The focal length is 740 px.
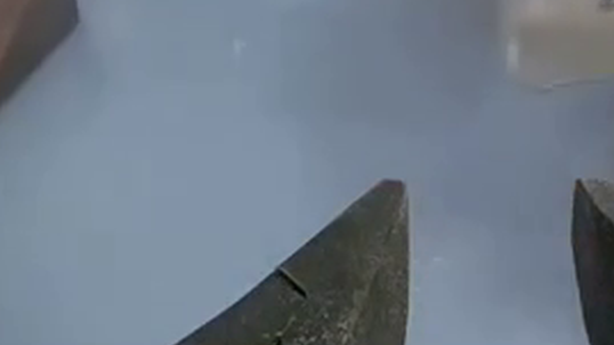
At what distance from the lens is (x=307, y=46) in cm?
44.5

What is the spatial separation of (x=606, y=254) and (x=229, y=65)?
37.0cm

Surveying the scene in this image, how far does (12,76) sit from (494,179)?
0.859ft

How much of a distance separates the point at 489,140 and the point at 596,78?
78 mm

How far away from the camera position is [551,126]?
0.379 metres

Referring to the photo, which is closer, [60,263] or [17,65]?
[60,263]

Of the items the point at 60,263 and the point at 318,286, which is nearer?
the point at 318,286

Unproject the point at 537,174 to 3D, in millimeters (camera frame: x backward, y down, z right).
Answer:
(-357, 2, 113)

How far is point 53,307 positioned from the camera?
0.335 m

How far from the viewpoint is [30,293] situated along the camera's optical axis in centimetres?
34.1

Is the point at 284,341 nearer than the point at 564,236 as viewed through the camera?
Yes

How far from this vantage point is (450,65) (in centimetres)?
42.2

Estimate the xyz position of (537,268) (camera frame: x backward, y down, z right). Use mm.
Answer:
(-321, 42, 101)

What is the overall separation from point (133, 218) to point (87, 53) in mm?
139

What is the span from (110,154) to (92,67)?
0.077 meters

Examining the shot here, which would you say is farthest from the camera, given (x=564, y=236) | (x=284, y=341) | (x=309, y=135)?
(x=309, y=135)

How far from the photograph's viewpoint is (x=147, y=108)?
1.375 ft

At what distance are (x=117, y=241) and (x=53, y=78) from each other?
0.133 meters

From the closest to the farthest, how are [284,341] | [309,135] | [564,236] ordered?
[284,341] < [564,236] < [309,135]

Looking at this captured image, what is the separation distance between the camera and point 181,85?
1.414 feet

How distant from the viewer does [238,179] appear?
1.234 ft

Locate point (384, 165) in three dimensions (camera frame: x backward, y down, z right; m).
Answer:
(-0.372, -0.004, 0.039)

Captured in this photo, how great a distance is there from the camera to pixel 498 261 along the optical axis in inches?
12.82
